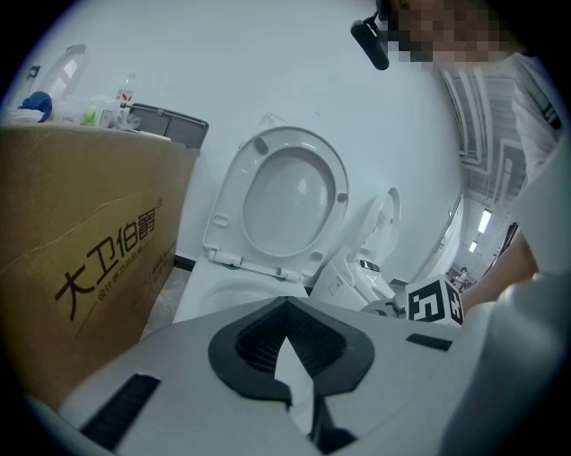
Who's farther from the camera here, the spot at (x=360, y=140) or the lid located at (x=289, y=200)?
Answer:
the spot at (x=360, y=140)
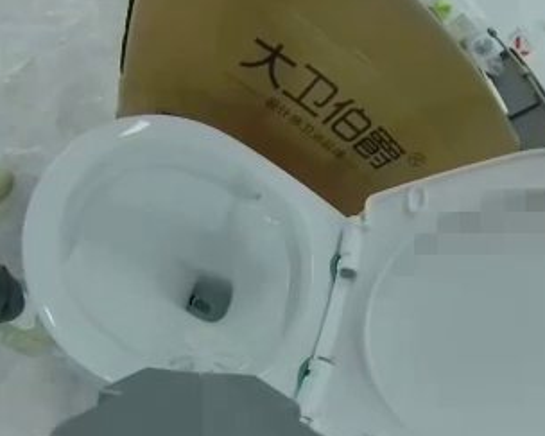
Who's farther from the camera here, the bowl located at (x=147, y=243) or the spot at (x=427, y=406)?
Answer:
the bowl located at (x=147, y=243)
